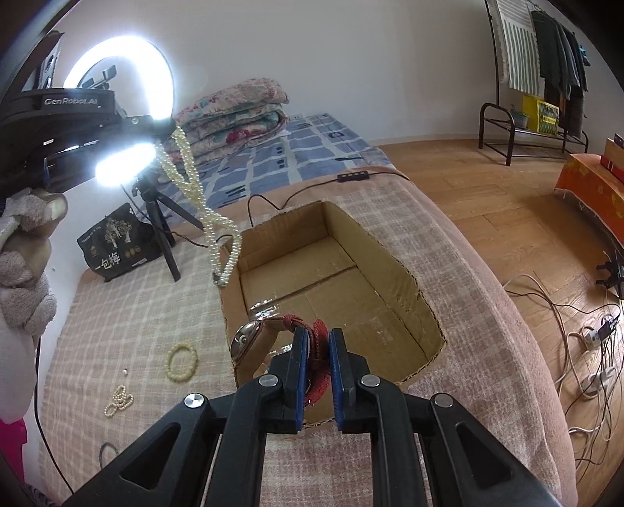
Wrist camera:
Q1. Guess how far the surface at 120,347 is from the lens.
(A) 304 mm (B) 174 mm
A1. (A)

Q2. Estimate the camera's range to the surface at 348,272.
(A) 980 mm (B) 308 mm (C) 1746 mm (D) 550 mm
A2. (B)

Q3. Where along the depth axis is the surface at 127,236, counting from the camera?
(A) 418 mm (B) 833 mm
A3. (A)

